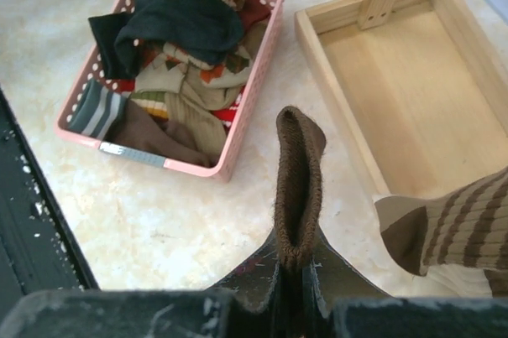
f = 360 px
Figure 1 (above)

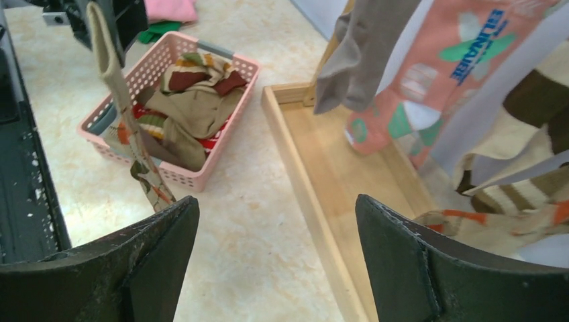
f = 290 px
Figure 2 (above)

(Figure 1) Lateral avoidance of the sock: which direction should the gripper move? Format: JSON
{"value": "right"}
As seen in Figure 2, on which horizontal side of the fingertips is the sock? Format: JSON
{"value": "right"}
